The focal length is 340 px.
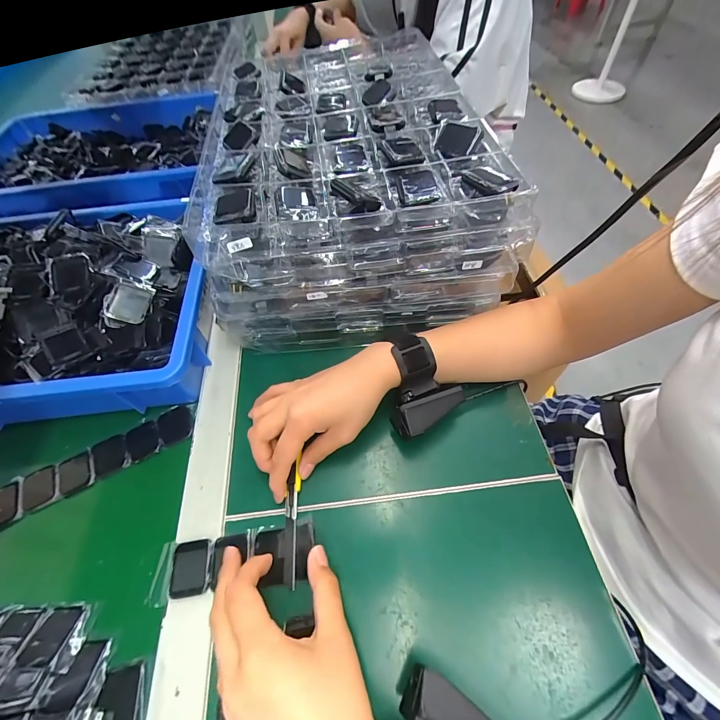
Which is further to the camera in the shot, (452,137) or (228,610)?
(452,137)

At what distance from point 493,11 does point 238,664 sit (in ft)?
2.802

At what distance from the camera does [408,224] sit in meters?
0.296

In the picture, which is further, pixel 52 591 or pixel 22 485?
pixel 22 485

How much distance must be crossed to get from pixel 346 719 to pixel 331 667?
0.075ft

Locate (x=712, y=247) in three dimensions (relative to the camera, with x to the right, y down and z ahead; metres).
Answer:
(0.233, -0.074, 0.226)

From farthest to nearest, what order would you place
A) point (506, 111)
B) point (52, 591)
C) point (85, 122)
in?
point (506, 111) > point (85, 122) > point (52, 591)

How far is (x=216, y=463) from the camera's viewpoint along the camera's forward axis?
12.96 inches

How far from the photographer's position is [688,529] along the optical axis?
27.5 cm

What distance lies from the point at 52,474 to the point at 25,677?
161 millimetres

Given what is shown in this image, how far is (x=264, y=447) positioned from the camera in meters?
0.301

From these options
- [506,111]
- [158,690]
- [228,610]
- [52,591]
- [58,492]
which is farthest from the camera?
[506,111]

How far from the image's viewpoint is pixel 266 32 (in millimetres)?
1030

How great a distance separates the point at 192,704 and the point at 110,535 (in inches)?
6.05

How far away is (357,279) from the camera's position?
32.8 cm

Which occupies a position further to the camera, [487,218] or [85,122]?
[85,122]

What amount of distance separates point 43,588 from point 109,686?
0.103m

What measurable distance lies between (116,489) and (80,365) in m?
0.123

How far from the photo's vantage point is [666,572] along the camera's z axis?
313mm

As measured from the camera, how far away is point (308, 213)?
0.292 m

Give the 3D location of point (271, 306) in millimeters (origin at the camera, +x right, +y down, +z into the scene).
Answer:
(-93, -56, 358)

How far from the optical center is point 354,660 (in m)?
0.204

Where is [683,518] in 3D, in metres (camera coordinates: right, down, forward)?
(0.262, 0.128, 0.276)
